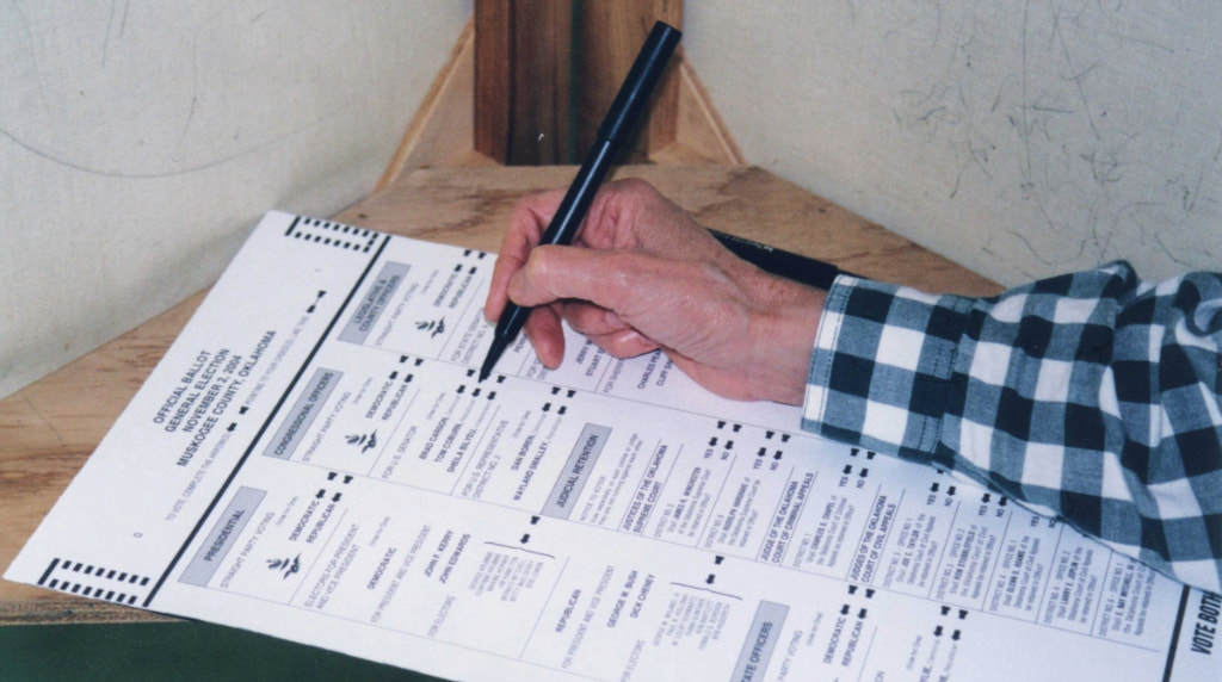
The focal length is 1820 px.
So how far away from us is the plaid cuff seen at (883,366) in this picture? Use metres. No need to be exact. It's about 0.59 m away.
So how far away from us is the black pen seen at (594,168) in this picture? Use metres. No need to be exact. It's about 0.62 m away.
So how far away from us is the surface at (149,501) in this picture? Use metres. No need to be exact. It's about 0.57 m away.
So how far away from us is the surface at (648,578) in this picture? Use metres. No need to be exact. It's about 0.54 m away.
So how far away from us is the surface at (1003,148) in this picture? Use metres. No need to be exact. It's about 0.64 m away.
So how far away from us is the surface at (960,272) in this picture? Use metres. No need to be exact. It's about 0.67 m away.
